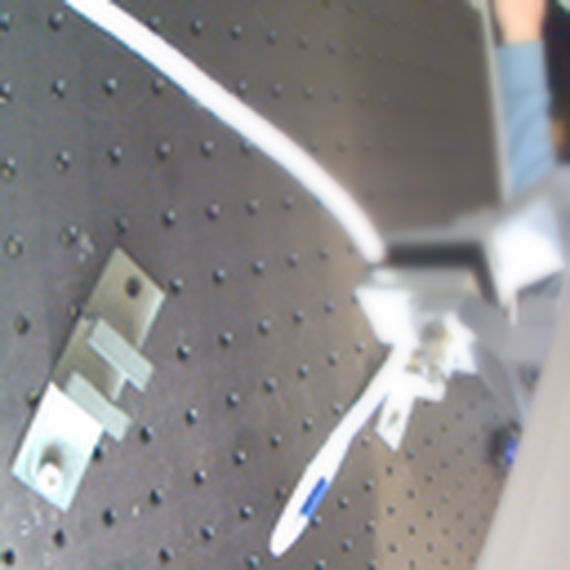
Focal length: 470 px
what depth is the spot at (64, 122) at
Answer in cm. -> 19.2
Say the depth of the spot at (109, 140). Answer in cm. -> 20.5
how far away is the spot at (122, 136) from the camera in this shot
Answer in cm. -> 20.9
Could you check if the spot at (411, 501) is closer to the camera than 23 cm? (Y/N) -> N
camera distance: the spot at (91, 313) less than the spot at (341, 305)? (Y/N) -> Y
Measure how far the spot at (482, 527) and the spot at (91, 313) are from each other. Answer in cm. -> 41.0
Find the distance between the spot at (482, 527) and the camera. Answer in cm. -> 43.1
